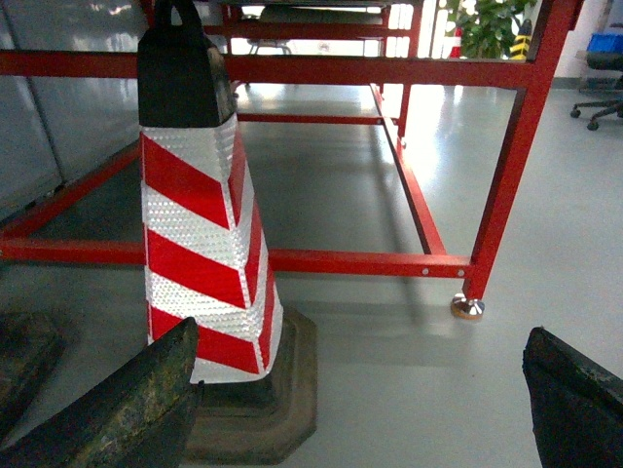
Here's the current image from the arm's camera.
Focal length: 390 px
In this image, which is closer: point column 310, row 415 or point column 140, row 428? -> Point column 140, row 428
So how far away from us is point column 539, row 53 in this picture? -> Roughly 63.6 cm
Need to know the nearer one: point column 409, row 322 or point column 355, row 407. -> Point column 355, row 407
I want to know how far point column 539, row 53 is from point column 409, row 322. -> Roughly 58.8 cm
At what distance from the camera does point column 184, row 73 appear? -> Roughly 45.7 cm
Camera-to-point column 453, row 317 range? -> Roughly 92.4 cm
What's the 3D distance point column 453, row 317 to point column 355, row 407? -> Roughly 35.0 cm
